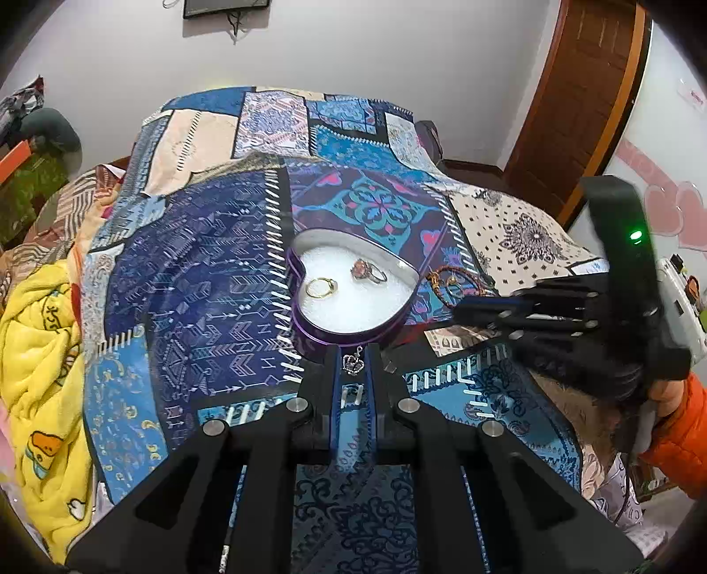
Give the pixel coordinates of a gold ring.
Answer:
(321,288)

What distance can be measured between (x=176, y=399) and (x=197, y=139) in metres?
0.530

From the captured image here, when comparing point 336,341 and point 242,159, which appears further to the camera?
point 242,159

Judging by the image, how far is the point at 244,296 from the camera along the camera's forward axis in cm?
19.3

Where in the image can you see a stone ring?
[369,273]

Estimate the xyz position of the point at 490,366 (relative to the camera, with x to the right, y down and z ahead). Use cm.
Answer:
(10.7, 6.5, 18.9)

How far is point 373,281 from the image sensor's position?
20.0 centimetres

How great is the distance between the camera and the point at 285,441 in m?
0.063

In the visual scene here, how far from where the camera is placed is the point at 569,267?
0.824 ft

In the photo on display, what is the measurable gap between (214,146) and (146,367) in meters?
0.483

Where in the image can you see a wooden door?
[575, 102]

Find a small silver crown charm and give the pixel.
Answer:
[354,364]

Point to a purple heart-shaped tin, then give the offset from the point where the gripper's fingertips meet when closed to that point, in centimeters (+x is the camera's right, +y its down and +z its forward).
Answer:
[309,329], offset (-2.7, -0.7, 3.3)

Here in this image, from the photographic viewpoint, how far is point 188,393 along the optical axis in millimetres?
145

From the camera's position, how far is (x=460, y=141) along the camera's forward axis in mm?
1699

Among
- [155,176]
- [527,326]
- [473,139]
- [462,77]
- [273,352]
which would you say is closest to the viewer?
[527,326]

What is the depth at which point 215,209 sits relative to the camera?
228mm

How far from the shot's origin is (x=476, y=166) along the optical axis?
1918 millimetres

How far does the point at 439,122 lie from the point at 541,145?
821mm

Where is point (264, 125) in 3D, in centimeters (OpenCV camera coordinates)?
(-21.4, -37.5, 53.5)

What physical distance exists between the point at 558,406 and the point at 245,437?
0.749ft

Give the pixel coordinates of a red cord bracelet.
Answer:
[455, 287]

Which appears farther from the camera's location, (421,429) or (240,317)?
(240,317)
